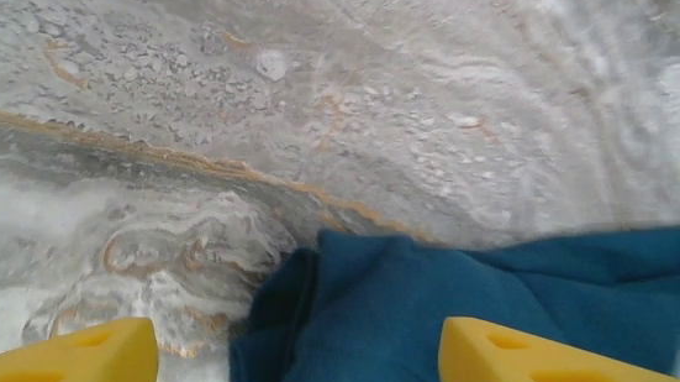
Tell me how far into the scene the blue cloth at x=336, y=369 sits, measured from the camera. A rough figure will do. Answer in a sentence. From the lens, the blue cloth is about 13 cm away.
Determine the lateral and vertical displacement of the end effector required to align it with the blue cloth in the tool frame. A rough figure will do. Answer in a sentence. Aligning the claw with the blue cloth in the gripper's frame takes 1 cm right and 3 cm down.
